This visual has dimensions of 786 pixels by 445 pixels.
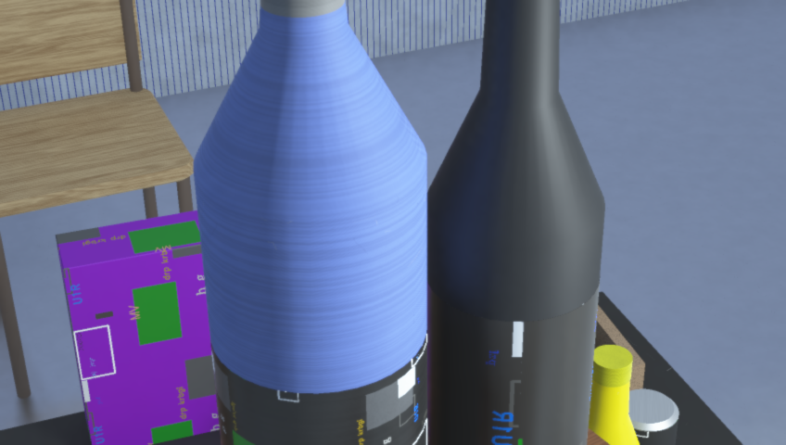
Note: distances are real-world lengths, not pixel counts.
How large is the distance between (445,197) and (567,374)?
9.6 cm

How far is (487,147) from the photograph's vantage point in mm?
537

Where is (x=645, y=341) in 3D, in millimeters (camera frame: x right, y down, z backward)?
(263, 124, -1402)

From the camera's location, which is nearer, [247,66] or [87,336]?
[247,66]

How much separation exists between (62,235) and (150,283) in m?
0.091

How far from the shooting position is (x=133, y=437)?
4.133 feet

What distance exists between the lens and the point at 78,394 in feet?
9.166

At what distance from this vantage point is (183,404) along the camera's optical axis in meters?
1.260

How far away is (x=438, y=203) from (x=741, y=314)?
257.7cm

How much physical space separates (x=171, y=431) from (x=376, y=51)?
3.060 metres

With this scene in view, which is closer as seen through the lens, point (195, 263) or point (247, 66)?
point (247, 66)

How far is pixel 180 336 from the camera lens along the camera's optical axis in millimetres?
1221

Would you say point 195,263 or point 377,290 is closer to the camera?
point 377,290

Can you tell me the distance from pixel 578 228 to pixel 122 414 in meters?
0.790

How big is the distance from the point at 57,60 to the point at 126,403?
1.785m

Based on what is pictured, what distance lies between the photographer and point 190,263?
118.7cm

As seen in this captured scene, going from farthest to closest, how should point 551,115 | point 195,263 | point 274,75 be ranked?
point 195,263
point 551,115
point 274,75

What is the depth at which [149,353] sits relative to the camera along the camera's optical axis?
4.002 ft

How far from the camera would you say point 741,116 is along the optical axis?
12.653 ft

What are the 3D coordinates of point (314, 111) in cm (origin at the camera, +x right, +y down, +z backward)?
(-2.7, -3.9, -46.8)

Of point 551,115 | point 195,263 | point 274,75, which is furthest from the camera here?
point 195,263

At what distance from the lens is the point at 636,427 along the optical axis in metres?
1.081

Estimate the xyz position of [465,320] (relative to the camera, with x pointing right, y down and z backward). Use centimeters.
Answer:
(3.1, 4.1, -56.5)
